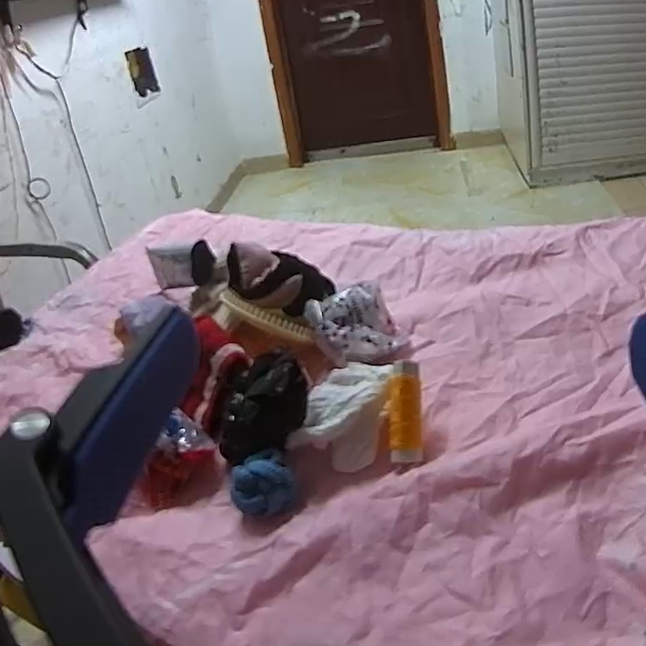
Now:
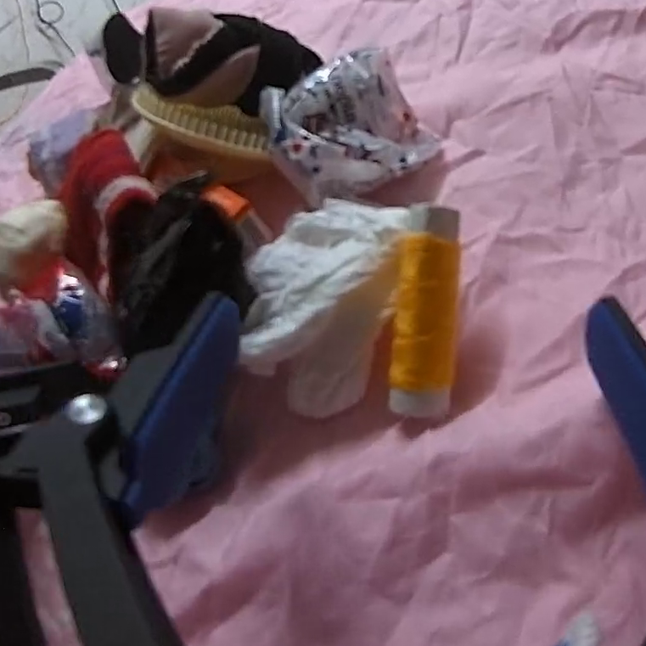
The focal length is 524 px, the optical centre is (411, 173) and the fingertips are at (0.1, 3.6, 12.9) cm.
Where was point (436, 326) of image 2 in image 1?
[412, 418]
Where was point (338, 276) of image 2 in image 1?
[360, 396]
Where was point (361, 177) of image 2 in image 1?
[368, 352]
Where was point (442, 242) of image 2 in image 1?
[411, 377]
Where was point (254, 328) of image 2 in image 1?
[314, 424]
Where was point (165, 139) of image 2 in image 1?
[239, 322]
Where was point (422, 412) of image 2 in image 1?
[409, 460]
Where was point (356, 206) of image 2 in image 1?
[366, 365]
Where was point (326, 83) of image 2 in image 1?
[346, 300]
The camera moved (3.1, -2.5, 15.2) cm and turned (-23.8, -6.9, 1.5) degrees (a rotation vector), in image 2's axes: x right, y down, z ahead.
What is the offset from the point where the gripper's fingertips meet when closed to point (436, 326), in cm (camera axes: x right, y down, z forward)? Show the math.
In image 1: (412, 418)
Lens distortion: too large to triangulate
Depth ≈ 13.3 cm
Right of the camera = (x - centre x) * depth / focal length = (436 - 411) * 13.3 / 524 = 0.6 cm
Down from the camera = (y - centre y) * depth / focal length = (326 - 173) * 13.3 / 524 = 3.9 cm
From the fingertips = (right, down, depth) - fingertips = (0.6, 3.9, 13.3) - (0.1, 3.6, 12.9) = (0.5, 0.3, 0.4) cm
Would the fingertips close on that exact spot? yes
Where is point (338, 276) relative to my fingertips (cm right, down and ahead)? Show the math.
In image 1: (360, 396)
Lens distortion: too large to triangulate
Depth ≈ 14.2 cm
Right of the camera = (x - centre x) * depth / focal length = (338 - 411) * 14.2 / 524 = -2.0 cm
Down from the camera = (y - centre y) * depth / focal length = (276 - 173) * 14.2 / 524 = 2.8 cm
From the fingertips = (right, down, depth) - fingertips = (-2.0, 2.8, 14.2) - (0.1, 3.6, 12.9) = (-2.1, -0.8, 1.3) cm
Would the fingertips close on that exact spot? maybe
